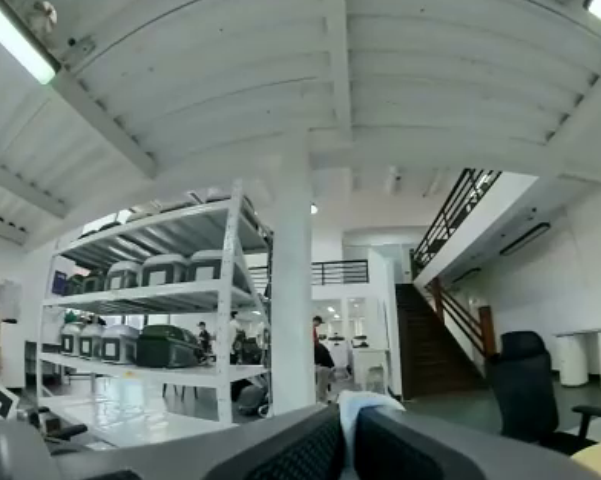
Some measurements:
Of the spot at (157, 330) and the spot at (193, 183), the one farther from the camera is the spot at (193, 183).
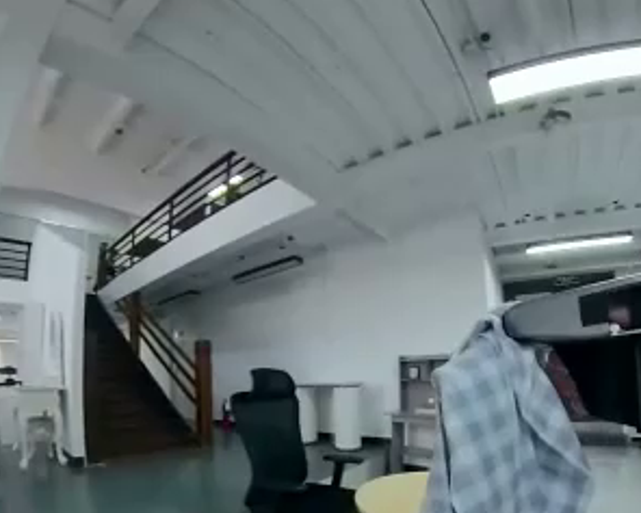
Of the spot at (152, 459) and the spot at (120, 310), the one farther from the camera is the spot at (120, 310).
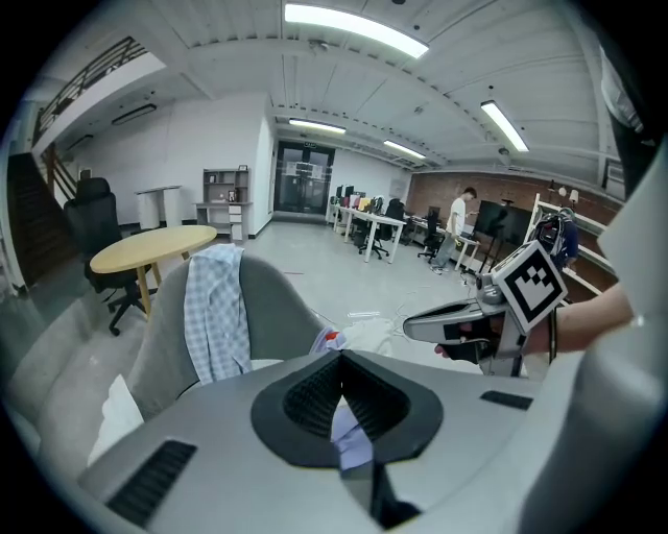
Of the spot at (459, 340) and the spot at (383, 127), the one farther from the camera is the spot at (383, 127).
